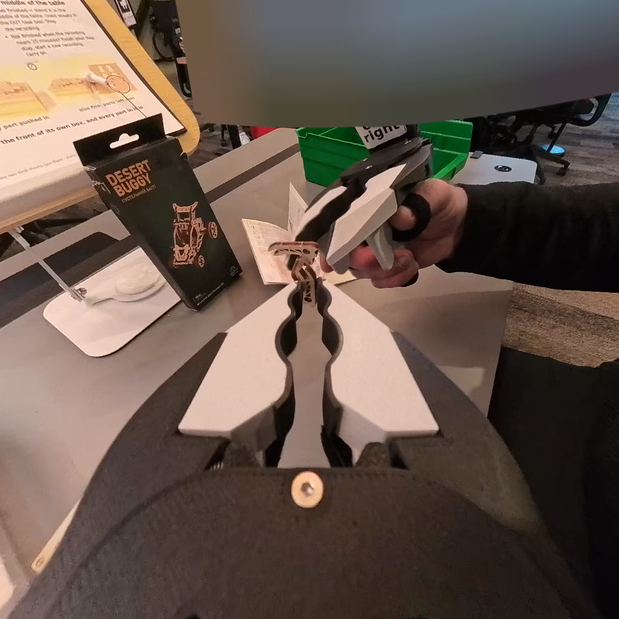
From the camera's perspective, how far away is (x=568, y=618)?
0.04 metres

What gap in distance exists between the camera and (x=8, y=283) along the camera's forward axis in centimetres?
41.9

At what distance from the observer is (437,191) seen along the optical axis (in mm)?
209

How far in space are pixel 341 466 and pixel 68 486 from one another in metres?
0.24

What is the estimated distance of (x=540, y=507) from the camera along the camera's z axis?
204 mm

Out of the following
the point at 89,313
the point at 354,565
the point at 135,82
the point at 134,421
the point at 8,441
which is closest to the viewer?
the point at 354,565

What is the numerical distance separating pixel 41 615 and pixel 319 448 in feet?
0.73

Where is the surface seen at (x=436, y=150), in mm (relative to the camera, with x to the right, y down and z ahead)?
(270, -339, 552)

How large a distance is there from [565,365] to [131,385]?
19.77 inches

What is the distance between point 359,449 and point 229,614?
4.3 centimetres

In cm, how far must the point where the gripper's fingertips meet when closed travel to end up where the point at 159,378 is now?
24.2

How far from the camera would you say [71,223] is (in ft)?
5.69

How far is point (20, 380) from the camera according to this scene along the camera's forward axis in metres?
0.30

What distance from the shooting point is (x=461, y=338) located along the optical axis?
1.016 ft

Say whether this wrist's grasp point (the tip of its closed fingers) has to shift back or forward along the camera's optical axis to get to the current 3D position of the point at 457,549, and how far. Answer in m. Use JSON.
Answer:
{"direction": "back", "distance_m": 0.110}

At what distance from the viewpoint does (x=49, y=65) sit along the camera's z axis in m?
0.27

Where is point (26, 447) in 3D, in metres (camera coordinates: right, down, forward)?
(-0.275, 0.135, 0.253)

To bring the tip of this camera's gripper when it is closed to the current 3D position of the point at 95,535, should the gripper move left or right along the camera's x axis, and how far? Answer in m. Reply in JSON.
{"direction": "left", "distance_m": 0.039}

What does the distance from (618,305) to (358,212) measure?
5.550 ft

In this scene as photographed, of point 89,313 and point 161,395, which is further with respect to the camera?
point 89,313

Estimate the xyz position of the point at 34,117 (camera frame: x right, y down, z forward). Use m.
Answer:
(-0.265, -0.185, 0.250)

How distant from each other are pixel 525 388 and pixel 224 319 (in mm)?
357

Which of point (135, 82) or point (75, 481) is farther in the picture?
point (135, 82)

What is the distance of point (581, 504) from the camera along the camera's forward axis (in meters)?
0.20

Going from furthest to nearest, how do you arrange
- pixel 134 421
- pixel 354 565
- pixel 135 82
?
pixel 135 82 → pixel 134 421 → pixel 354 565

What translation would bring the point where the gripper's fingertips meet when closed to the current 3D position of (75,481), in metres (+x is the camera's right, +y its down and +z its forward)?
(-0.209, 0.169, 0.080)

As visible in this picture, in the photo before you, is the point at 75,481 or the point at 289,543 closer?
the point at 289,543
